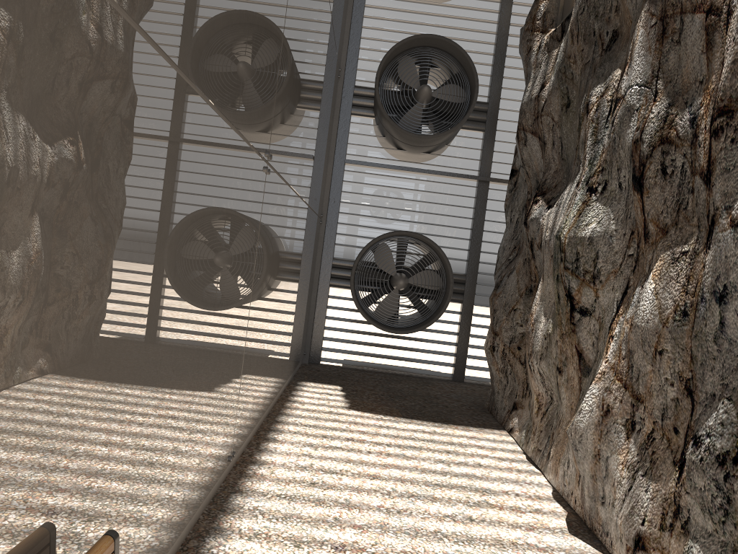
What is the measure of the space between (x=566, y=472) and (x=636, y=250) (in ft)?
6.79

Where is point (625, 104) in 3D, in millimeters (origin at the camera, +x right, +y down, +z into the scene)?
(2065, -1387, 5136)

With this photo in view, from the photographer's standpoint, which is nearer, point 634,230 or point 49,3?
point 49,3

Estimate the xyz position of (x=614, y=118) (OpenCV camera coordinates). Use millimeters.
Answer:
(2068, -1333, 5387)

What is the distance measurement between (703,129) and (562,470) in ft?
10.4

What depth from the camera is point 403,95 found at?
36.7ft

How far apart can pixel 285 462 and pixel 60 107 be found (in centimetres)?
448

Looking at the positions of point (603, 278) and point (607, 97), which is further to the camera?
point (607, 97)

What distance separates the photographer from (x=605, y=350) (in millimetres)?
5133

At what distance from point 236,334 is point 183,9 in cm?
252

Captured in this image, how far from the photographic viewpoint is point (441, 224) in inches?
444

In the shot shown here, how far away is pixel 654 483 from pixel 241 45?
3695 millimetres

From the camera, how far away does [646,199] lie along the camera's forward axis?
4655mm

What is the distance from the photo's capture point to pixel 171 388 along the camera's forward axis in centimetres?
315

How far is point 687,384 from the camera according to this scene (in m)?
3.91

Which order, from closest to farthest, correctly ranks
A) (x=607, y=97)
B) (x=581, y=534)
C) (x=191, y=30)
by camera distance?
(x=191, y=30) → (x=581, y=534) → (x=607, y=97)

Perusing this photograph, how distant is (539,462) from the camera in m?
6.49

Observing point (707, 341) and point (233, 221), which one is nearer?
point (707, 341)

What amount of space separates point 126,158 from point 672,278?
345 cm

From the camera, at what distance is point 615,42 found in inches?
241

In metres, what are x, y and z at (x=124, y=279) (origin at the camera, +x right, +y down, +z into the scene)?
(-0.90, 0.01, 2.35)

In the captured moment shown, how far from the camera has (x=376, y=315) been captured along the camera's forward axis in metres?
10.3

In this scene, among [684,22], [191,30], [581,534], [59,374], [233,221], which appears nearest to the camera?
[59,374]
